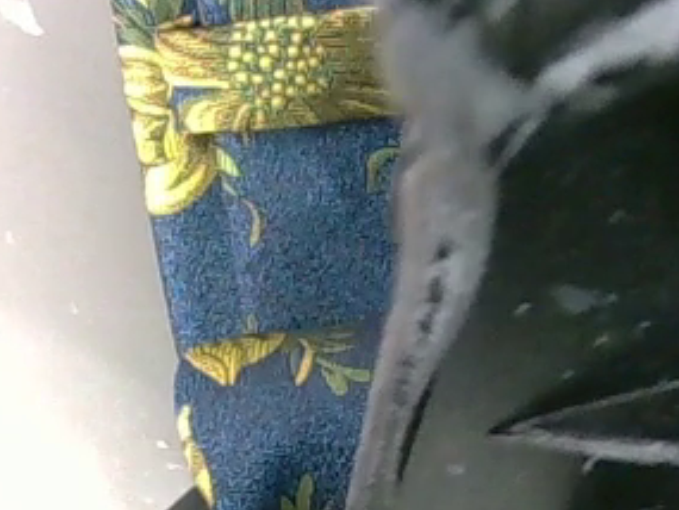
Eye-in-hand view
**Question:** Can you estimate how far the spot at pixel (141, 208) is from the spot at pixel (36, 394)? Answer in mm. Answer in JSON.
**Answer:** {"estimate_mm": 36}

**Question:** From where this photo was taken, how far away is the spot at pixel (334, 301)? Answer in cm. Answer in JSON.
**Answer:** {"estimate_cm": 13.5}

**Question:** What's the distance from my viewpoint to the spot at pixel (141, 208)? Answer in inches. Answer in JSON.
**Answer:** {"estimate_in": 5.7}

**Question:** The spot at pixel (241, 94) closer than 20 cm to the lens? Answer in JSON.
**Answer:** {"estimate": true}

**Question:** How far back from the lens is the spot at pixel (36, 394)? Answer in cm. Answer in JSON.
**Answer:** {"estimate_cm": 15.2}

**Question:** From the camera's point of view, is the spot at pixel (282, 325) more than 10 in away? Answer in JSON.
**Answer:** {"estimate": false}

